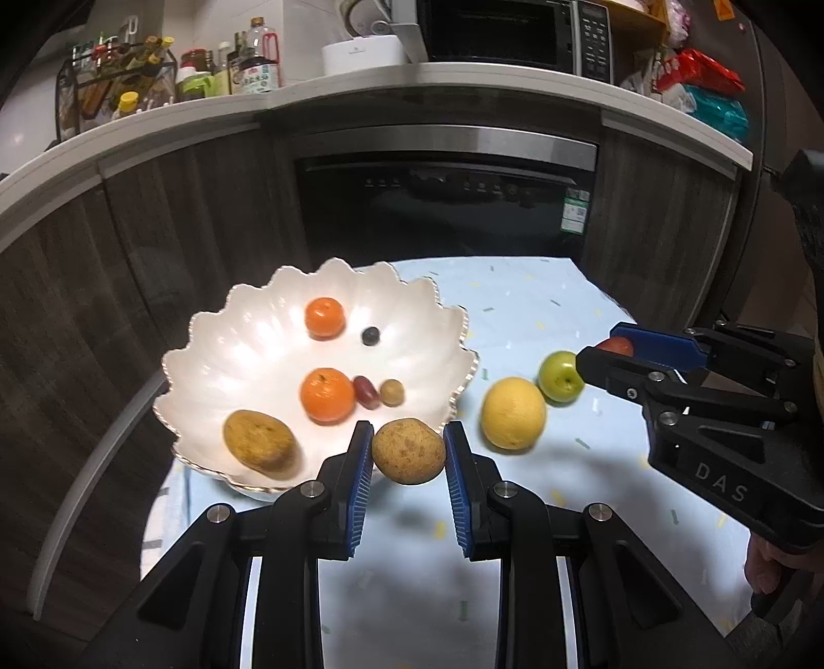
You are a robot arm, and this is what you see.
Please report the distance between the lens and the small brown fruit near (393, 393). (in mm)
roughly 266 millimetres
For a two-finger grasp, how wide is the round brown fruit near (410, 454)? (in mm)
roughly 26 millimetres
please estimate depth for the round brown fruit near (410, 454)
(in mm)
roughly 101 millimetres
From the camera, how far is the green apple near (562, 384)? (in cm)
roughly 25.8 centimetres
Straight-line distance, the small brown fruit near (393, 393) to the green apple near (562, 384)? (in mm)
roughly 150 millimetres
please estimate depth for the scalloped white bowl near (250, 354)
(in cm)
roughly 31.5 centimetres
